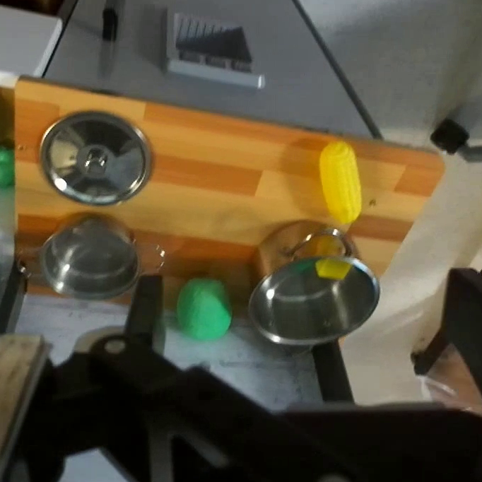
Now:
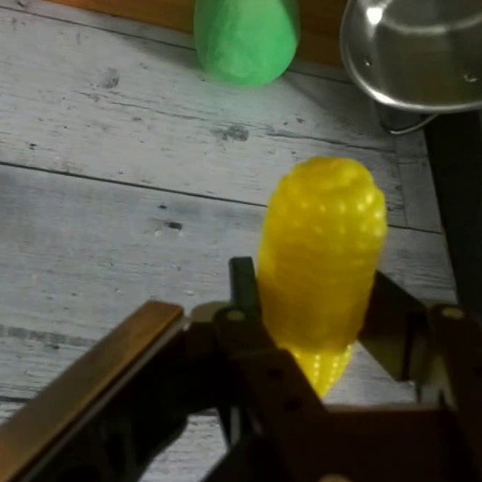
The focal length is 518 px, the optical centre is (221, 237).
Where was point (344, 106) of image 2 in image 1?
[263, 342]
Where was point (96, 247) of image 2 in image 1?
hidden
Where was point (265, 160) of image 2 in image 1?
hidden
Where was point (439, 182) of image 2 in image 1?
[319, 382]
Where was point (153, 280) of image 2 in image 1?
hidden
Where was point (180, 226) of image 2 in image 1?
hidden
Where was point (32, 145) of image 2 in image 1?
hidden
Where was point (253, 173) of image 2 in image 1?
hidden
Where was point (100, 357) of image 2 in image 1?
on the gripper
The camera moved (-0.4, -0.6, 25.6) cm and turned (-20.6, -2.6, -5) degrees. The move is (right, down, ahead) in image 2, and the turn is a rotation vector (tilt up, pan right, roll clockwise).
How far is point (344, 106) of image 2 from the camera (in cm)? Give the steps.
In image 1: (263, 342)
Lens distortion: small
Without the rotation = (263, 342) rotated by (20.6, 2.6, 5) degrees = (285, 158)
Shift in x = 285 - 344 = -59 px
Pixels from centre = 285 - 221 = 64 px
Depth = (focal length * move right - pixels from centre * move ahead) / shift = (518 * (-0.4) - 64 * 25.6) / (-59) = (-207.2 - 1638.4) / (-59) = -1845.6 / (-59) = 31.3 cm
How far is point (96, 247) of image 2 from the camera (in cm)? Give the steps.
In image 1: hidden, so can't triangulate
Estimated depth ≈ 23.1 cm
